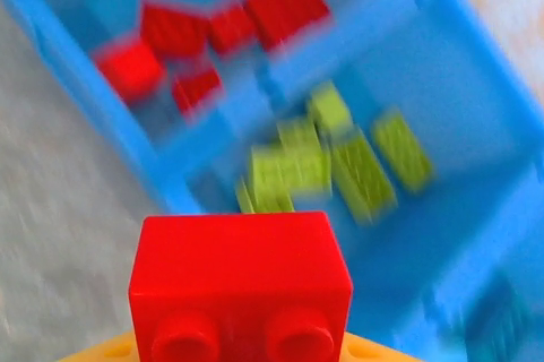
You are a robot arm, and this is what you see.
Input: If I'm looking through this camera, how far away is the lime brick at (394, 138) in centimetres? A rough figure will do.
Output: 38
Input: Tell me the distance between the camera and the blue tray. Measure in centimetres. A rough figure will do.
Output: 26
Input: Need to know how long the lime brick at (394, 138) is before moving on. Measure in centimetres. A rough figure will do.
Output: 7
